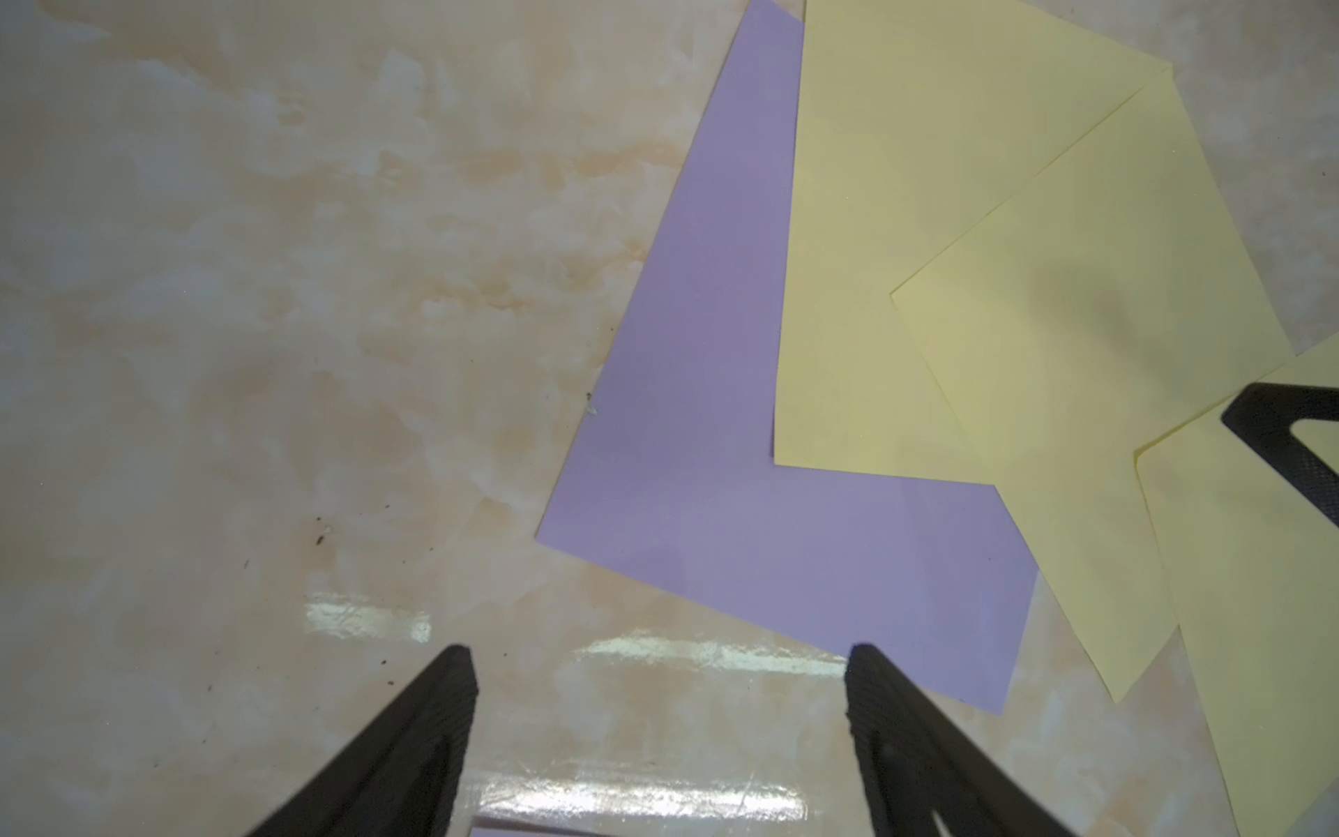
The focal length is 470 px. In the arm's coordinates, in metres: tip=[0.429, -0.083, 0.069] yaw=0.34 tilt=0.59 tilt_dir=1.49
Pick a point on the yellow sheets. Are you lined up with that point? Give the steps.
Yellow sheets: at (943, 217)
Where the gripper would land: (617, 588)
Gap right in the picture ≈ 0.131 m
Gap up in the picture ≈ 0.127 m
Picture right, in the arm's axes = (cos(yaw), sin(yaw)) = (cos(0.34), sin(0.34)) = (0.943, 0.333)
Picture up, in the arm's axes = (-sin(yaw), cos(yaw)) = (-0.333, 0.943)
Move = gap right × picture right + gap up × picture up = 0.131 × (0.943, 0.333) + 0.127 × (-0.333, 0.943) = (0.081, 0.163) m
New position = tip + move = (0.429, -0.083) + (0.081, 0.163) = (0.510, 0.080) m
Distance to move = √(0.081² + 0.163²) = 0.182 m
Lined up (within 0.02 m)? 0.182 ≥ 0.02, so no
